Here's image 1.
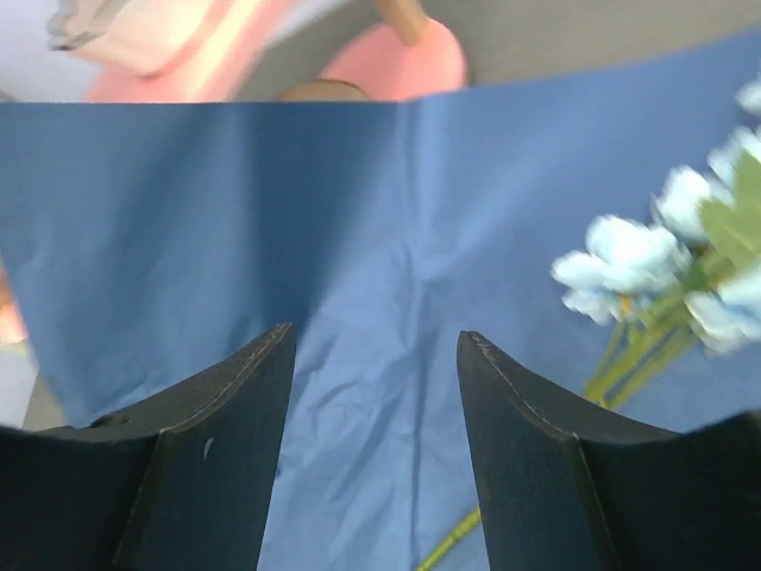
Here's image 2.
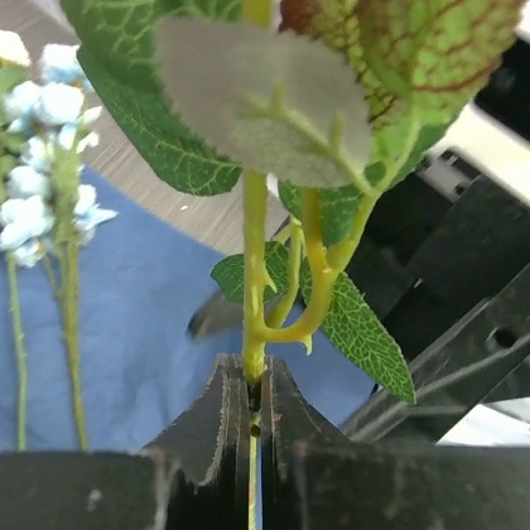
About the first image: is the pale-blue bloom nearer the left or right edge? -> right
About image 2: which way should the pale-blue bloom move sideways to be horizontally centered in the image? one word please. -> right
